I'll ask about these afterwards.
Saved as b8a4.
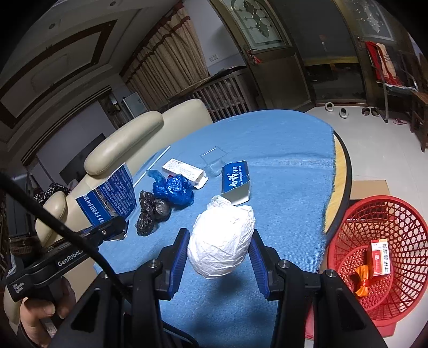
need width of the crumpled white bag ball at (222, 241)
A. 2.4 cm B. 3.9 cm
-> B.
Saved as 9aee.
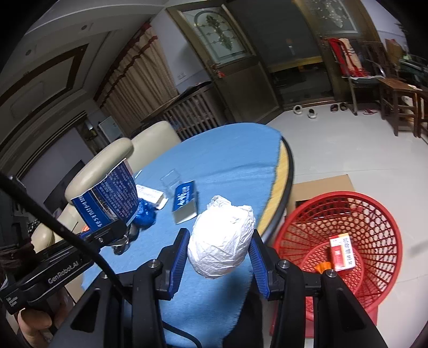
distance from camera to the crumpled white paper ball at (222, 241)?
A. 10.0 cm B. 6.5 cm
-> A.
